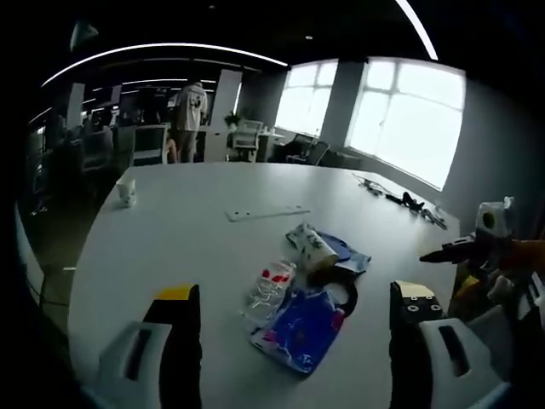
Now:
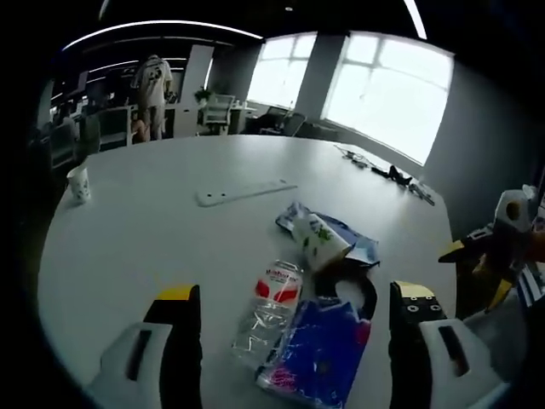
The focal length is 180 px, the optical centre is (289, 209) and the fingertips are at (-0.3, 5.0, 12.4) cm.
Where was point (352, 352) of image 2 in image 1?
[327, 331]
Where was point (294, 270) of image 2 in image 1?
[288, 265]
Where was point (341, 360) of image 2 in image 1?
[315, 336]
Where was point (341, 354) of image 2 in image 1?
[316, 331]
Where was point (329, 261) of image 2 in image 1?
[319, 264]
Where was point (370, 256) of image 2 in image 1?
[359, 267]
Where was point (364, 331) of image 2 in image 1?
[339, 317]
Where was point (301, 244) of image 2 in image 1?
[300, 252]
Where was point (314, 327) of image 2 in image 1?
[298, 308]
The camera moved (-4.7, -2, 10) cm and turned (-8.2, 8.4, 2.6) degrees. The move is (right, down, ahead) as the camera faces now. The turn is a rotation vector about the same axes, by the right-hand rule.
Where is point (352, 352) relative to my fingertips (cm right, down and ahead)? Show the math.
Same point in image 1: (327, 331)
Lens distortion: too large to triangulate
Estimated depth ≈ 15.8 cm
Right of the camera ≈ 7.7 cm
Down from the camera ≈ 17.3 cm
From the fingertips = (right, down, depth) − fingertips = (7.7, 17.3, 15.8) − (-0.3, 5.0, 12.4) = (8.0, 12.3, 3.4) cm
If I closed now, would that point be between the fingertips? no
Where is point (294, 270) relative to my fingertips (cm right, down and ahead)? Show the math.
Same point in image 1: (288, 265)
Lens distortion: small
With the camera's turn undone = (288, 265) rotated by (8.2, -8.4, -2.6) degrees = (264, 239)
Disparity in y = 239 − 270 = -31 px
Pixels from centre = 239 − 209 = 30 px
Depth = (focal length × move down − pixels from centre × move ahead) / disparity = (180 × (-2) − 30 × 10) / (-31) = (-360 − 300) / (-31) = -660 / (-31) = 21.3 cm
Right of the camera ≈ 0.6 cm
Down from the camera ≈ 7.4 cm
From the fingertips = (right, down, depth) − fingertips = (0.6, 7.4, 21.3) − (-0.3, 5.0, 12.4) = (0.9, 2.4, 8.9) cm
If I closed now, would that point be between the fingertips? no
